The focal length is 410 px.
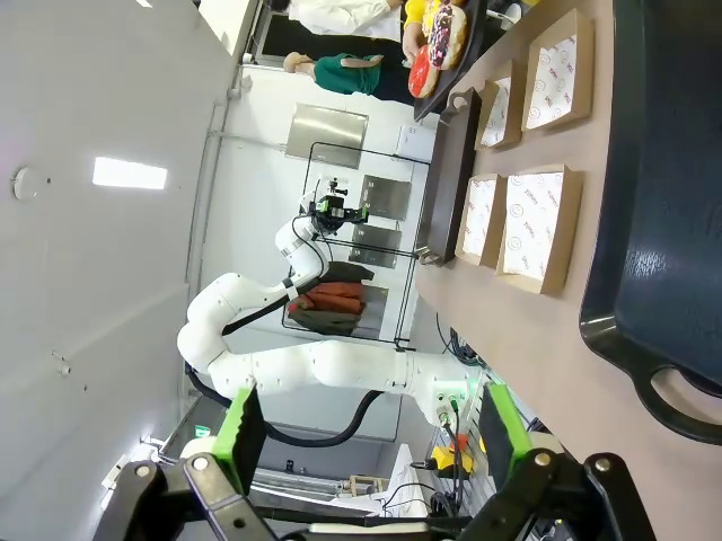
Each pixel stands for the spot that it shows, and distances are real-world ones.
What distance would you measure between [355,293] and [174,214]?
192.7 cm

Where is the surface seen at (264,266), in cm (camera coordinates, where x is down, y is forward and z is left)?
(-13.3, 432.1, 105.3)

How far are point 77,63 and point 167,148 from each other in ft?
4.619

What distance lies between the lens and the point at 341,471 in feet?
14.167

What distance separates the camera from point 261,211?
427.8 cm

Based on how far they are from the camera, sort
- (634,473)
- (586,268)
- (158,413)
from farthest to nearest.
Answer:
(158,413) > (586,268) > (634,473)

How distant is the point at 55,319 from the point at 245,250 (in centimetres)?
250.4

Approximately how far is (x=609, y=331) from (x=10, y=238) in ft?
7.383

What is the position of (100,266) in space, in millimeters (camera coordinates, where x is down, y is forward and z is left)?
(-83, 2374, 1766)

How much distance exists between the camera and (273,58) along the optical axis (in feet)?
13.741

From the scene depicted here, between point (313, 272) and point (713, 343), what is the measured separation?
3.194ft

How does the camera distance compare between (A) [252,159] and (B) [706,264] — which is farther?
(A) [252,159]

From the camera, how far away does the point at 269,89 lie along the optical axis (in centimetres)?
418.2

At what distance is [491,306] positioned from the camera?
608mm

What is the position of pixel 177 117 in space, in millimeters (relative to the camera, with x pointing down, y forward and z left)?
(-1396, 3104, 1598)

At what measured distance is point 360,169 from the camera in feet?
14.160

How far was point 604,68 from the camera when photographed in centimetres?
35.9

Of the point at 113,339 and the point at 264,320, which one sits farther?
the point at 264,320

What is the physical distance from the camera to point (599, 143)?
14.57 inches

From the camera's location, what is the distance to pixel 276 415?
4133 mm

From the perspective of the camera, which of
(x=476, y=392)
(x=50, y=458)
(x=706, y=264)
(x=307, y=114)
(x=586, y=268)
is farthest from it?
(x=307, y=114)

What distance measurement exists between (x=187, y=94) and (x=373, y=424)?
3847 mm

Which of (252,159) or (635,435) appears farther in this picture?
(252,159)
